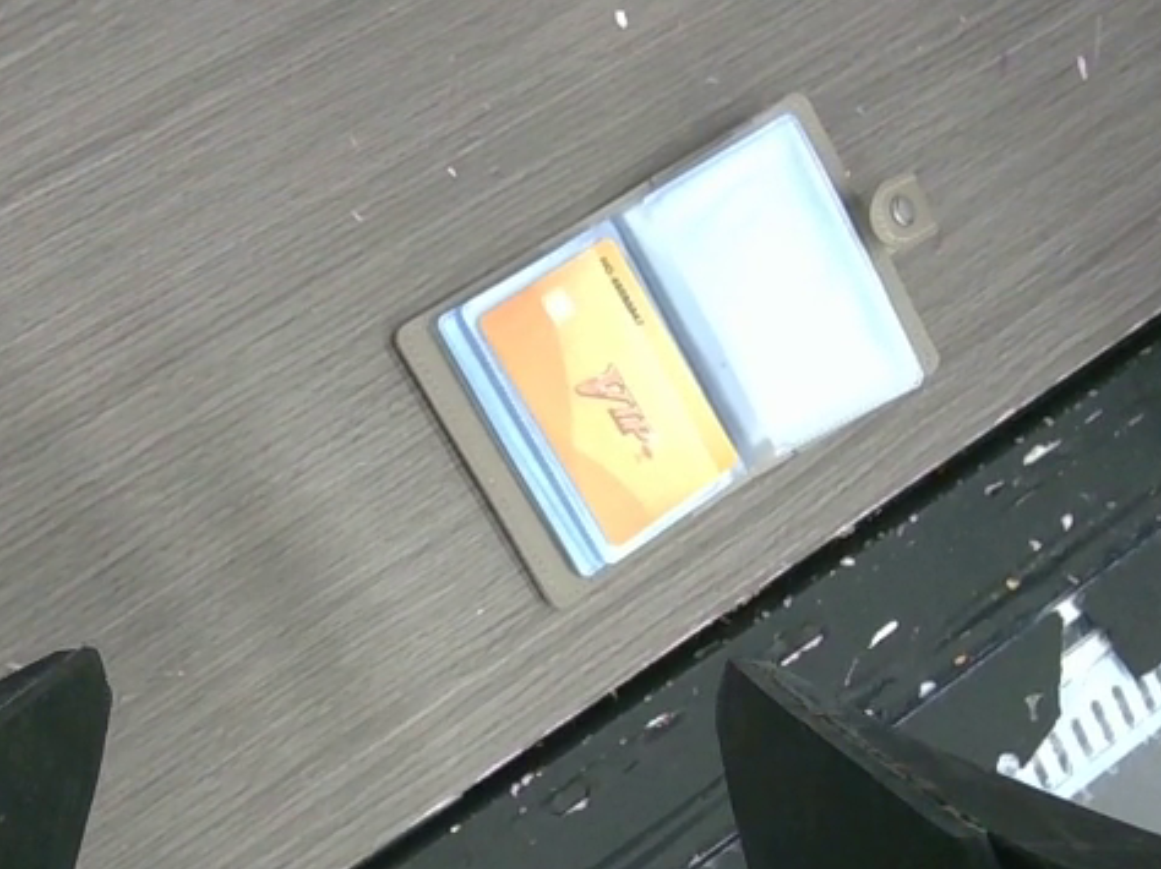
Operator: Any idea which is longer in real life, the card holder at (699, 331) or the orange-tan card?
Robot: The card holder.
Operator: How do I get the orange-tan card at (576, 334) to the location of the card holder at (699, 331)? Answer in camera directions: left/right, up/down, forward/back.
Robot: Right: 1.6 inches, up: 0.1 inches, forward: 0.5 inches.
